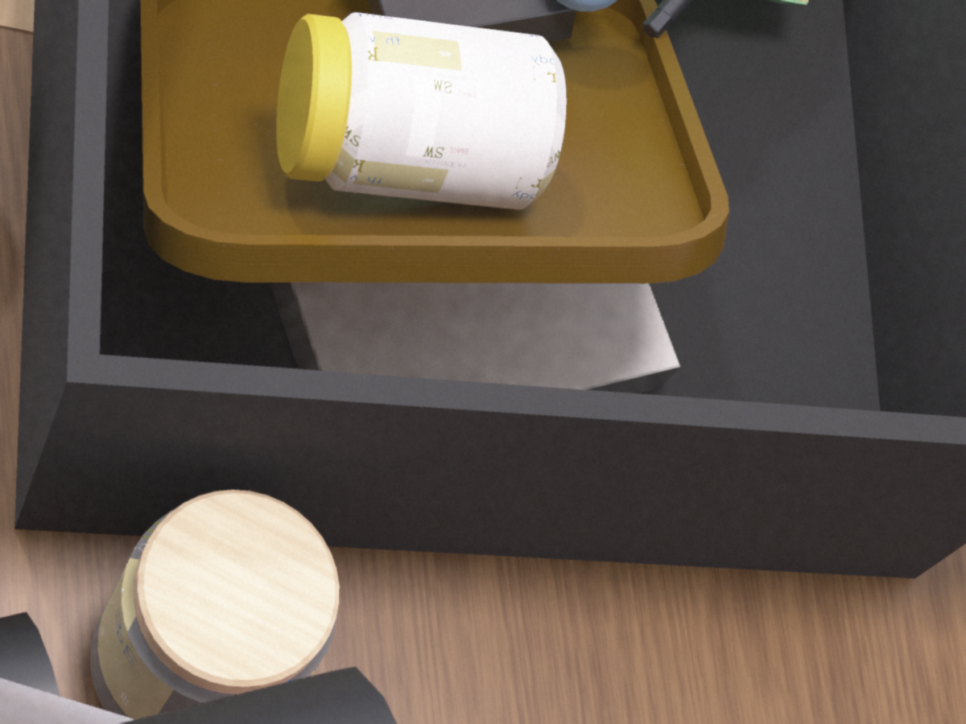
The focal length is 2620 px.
Q1. Is the jar at 420,110 nearer than 20 inches to the camera or not? Answer yes or no.
A1. No.

Q2. How far from the camera would you say the point at 787,39 is in inches?
A2. 49.5

Q3. How far back from the lens is the point at 530,557 in inches?
A3. 44.4

Q4. Which is further into the scene, the point at 652,85 or the point at 131,594?
A4. point at 652,85

Q5. I want to know how far the jar at 420,110 is from the point at 554,195. Use inches.
A5. 3.6

Q6. How far apart, point to point, are the point at 652,85 and the point at 383,684 in inches?
A6. 11.1

Q7. Estimate how far from the lens the point at 814,565 is. Use inches.
A7. 45.3

